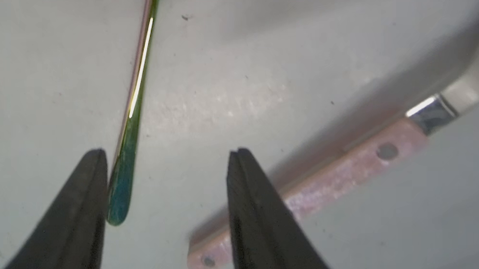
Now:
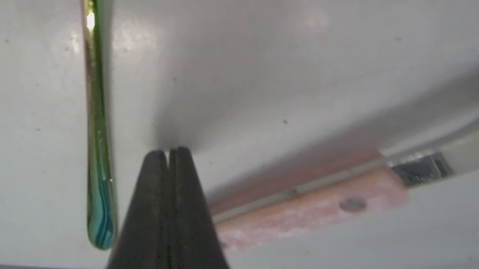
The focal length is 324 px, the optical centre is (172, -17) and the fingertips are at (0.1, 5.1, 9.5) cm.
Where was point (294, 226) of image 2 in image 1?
[345, 183]
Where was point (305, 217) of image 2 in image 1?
[352, 171]
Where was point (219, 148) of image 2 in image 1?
[272, 135]
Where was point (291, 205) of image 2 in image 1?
[340, 161]
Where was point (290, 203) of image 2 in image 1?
[339, 160]
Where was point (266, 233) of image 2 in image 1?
[323, 194]
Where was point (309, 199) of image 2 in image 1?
[354, 152]
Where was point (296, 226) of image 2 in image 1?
[346, 182]
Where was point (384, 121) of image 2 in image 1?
[393, 85]
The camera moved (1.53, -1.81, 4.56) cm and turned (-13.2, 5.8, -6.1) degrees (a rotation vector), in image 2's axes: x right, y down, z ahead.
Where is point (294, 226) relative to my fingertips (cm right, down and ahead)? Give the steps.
In image 1: (345, 183)
Lens distortion: small
With the camera's turn undone = (345, 183) rotated by (13.2, -5.8, 6.1) degrees = (274, 98)
Parallax in y = 98 - 226 = -128 px
Pixels from centre = 98 - (-17) = 115 px
Depth = (focal length * move down - pixels from centre * move ahead) / parallax = (324 * (-1.81) - 115 * 4.56) / (-128) = (-586.44 - 524.4) / (-128) = -1110.84 / (-128) = 8.7 cm
Right of the camera ~ 3.3 cm
Down from the camera ~ 6.1 cm
Offset = (right, down, depth) - fingertips = (3.3, 6.1, 8.7) - (0.1, 5.1, 9.5) = (3.2, 1.0, -0.8) cm
Between the fingers? maybe
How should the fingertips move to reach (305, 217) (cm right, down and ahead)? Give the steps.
In image 1: (352, 171)
Lens distortion: small
With the camera's turn undone = (352, 171) rotated by (13.2, -5.8, 6.1) degrees = (282, 89)
Parallax in y = 89 - 217 = -128 px
Pixels from centre = 89 - (-17) = 106 px
Depth = (focal length * move down - pixels from centre * move ahead) / parallax = (324 * (-1.81) - 106 * 4.56) / (-128) = (-586.44 - 483.36) / (-128) = -1069.8 / (-128) = 8.4 cm
Right of the camera ~ 3.5 cm
Down from the camera ~ 5.7 cm
Offset = (right, down, depth) - fingertips = (3.5, 5.7, 8.4) - (0.1, 5.1, 9.5) = (3.4, 0.6, -1.1) cm
Between the fingers? maybe
